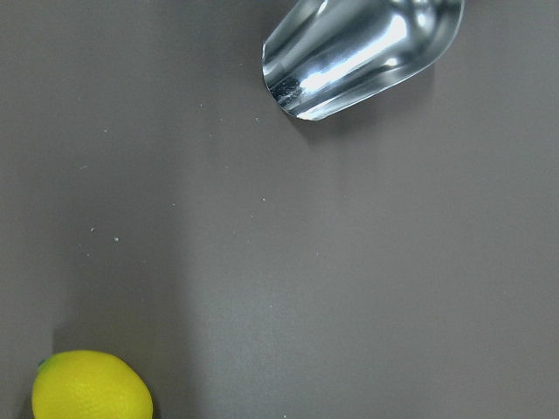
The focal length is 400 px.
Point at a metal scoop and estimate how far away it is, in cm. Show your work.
Position in the image: (334, 52)
Edges: (262, 60), (436, 60)
Apparent size = 436 - 262 = 174 px
Real size ≈ 12.6 cm
Distance = focal length · real size / apparent size = 400 · 12.6 / 174 = 29.0 cm
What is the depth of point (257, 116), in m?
0.318
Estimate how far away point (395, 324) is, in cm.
34.1
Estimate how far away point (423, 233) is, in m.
0.336
